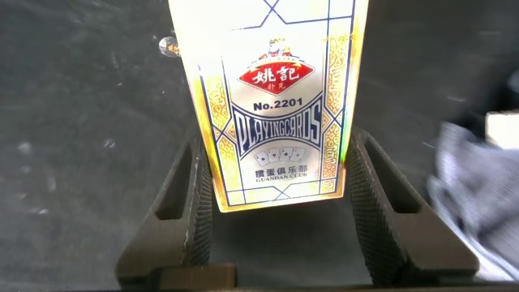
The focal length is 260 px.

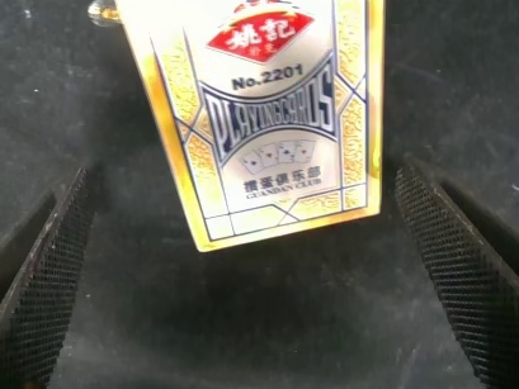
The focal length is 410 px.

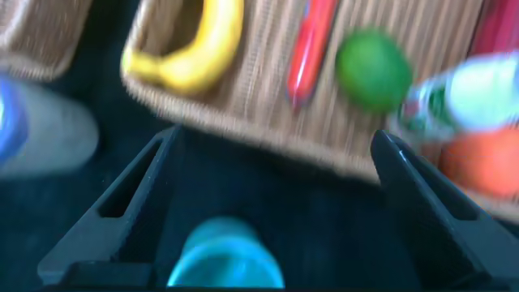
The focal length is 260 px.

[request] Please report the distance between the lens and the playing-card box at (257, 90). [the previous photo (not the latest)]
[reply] ~10.2 centimetres.
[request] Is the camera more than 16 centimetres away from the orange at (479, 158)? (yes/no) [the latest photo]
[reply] Yes.
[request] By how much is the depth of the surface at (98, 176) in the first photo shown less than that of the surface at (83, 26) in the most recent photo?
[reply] 9.3 centimetres.
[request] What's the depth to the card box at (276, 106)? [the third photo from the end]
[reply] ~8.9 centimetres.
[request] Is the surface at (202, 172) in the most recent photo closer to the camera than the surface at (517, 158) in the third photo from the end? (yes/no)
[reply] No.
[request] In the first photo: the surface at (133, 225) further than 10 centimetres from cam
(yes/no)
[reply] Yes.
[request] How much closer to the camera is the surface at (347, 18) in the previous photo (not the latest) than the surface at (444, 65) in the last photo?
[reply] 21.0 centimetres.
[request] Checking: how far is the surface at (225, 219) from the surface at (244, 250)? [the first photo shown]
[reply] ~3.3 centimetres.
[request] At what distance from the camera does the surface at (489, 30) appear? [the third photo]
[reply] ~28.5 centimetres.
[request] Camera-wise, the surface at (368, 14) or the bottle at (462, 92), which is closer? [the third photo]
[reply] The bottle at (462, 92).
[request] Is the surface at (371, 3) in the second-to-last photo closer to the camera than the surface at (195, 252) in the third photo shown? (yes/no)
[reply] Yes.
